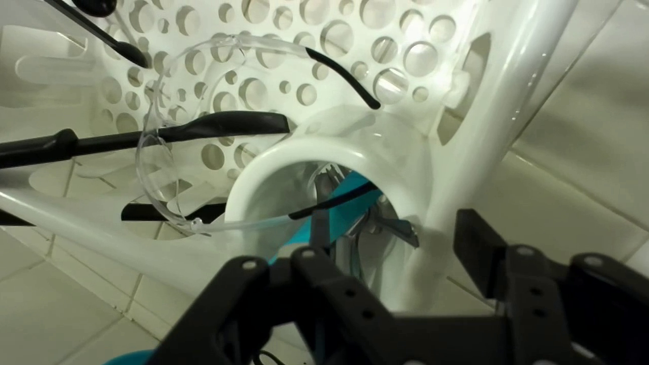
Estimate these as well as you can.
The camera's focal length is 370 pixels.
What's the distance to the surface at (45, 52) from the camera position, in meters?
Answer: 0.345 meters
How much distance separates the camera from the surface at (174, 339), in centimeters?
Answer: 8.6 centimeters
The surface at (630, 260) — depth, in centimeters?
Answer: 26.1 centimeters
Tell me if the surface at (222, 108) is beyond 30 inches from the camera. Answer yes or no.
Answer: no
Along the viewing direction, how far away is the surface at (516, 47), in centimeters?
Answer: 16.0 centimeters
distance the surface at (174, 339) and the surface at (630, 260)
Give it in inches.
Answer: 12.0 inches
